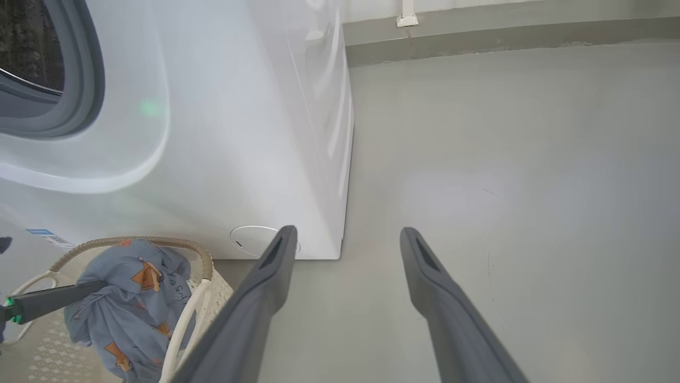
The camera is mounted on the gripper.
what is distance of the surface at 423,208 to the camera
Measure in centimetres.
47.7 centimeters
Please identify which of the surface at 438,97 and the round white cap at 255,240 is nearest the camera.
The round white cap at 255,240
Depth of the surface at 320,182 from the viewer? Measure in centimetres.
30.4 centimeters
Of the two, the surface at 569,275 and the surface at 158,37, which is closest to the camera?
The surface at 158,37
